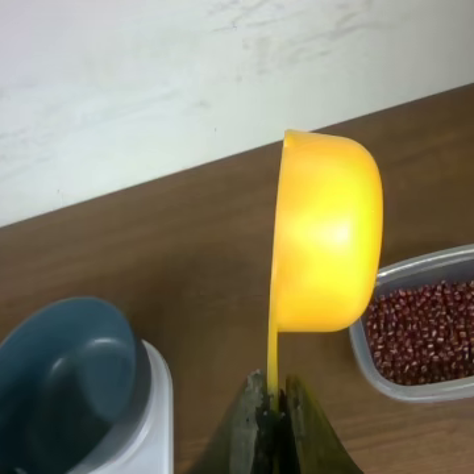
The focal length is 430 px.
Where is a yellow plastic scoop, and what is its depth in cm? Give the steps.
Location: (329, 204)
Edge pixels: (273, 262), (375, 271)
Apparent span = sqrt((375 - 273)^2 + (271 - 262)^2) = 102 px
Real span ≈ 2.4 cm
Distance = focal length * real span / apparent span = 430 * 2.4 / 102 = 10.1 cm
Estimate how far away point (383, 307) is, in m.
0.39
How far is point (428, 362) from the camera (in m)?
0.36
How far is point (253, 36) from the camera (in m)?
0.50
